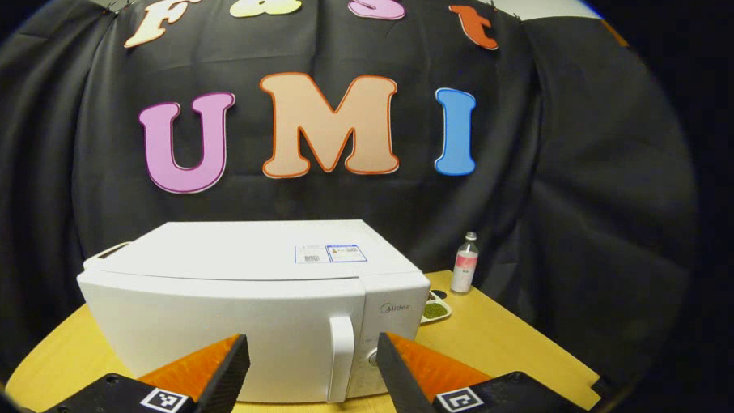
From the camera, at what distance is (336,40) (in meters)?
0.575

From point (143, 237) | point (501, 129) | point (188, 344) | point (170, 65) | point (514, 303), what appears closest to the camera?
point (188, 344)

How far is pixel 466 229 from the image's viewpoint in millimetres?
767

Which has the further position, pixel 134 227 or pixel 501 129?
pixel 501 129

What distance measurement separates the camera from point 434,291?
654mm

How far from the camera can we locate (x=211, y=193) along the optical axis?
0.569m

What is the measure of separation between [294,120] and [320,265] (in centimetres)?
46.0

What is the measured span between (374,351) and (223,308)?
16.7cm

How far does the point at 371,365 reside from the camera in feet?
0.825

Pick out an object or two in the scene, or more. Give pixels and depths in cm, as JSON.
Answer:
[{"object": "yellow table", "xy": [507, 349], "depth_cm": 40.1}, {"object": "microwave", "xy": [248, 309], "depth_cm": 19.7}]

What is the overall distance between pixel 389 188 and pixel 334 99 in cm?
29.6

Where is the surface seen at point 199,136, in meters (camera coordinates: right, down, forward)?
(-0.415, -0.216, 0.539)

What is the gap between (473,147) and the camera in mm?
726

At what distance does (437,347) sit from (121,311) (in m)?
0.521

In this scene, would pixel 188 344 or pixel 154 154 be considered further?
pixel 154 154

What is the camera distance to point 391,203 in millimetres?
692

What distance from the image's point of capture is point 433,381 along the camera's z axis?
0.274 feet

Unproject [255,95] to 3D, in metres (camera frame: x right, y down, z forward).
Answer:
(-0.262, -0.326, 0.552)
